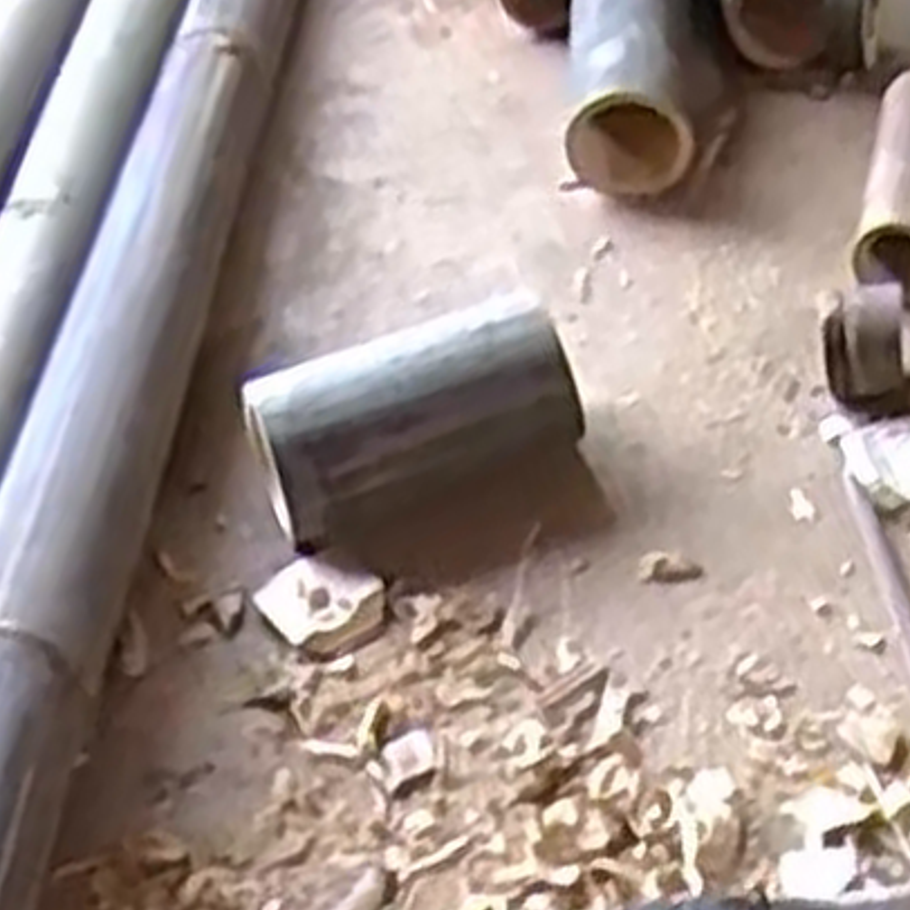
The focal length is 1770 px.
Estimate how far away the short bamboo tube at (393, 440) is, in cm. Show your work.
Opposite edges: (265, 470), (568, 358)
Actual size: about 15.1 cm
Apparent size = sqrt((568 - 265)^2 + (470 - 358)^2) = 323 px
Distance = focal length * actual size / apparent size = 1770 * 15.1 / 323 = 82.7 cm
